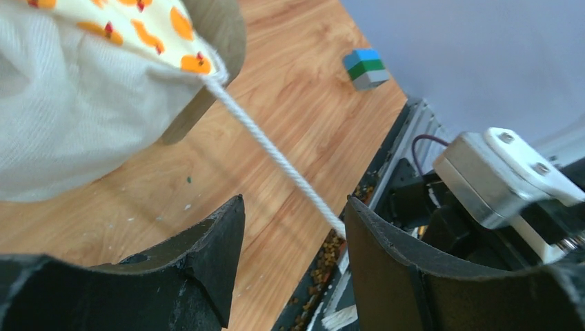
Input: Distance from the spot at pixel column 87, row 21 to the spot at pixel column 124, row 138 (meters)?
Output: 0.048
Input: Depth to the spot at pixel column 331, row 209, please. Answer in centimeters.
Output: 37.7
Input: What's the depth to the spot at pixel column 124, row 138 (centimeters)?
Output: 13.3
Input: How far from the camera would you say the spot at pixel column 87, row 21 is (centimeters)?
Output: 10.9
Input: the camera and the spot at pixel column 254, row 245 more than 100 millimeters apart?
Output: yes
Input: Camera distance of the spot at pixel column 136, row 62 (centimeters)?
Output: 12.3
